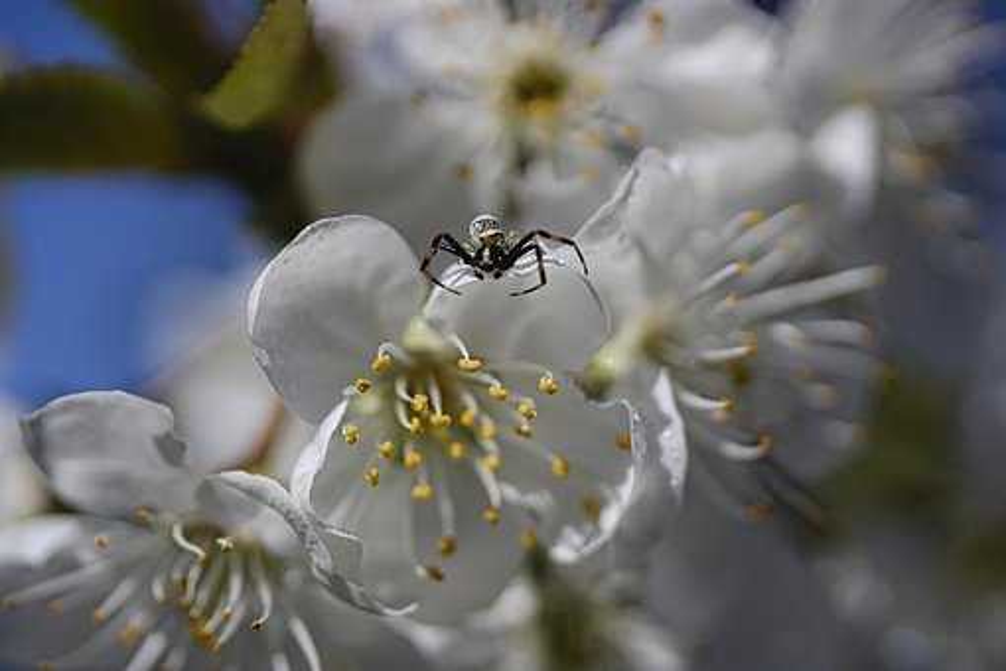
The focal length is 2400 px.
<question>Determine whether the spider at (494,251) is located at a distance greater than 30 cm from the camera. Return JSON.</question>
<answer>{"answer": false}</answer>
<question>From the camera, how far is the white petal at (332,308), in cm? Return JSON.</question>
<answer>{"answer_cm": 15.4}</answer>
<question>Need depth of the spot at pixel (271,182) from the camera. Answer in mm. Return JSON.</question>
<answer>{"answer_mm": 197}</answer>
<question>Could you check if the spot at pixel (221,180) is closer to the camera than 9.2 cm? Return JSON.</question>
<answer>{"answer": false}</answer>
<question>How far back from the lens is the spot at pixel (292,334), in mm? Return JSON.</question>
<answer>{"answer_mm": 151}</answer>
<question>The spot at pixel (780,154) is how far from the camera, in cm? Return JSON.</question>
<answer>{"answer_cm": 18.8}</answer>
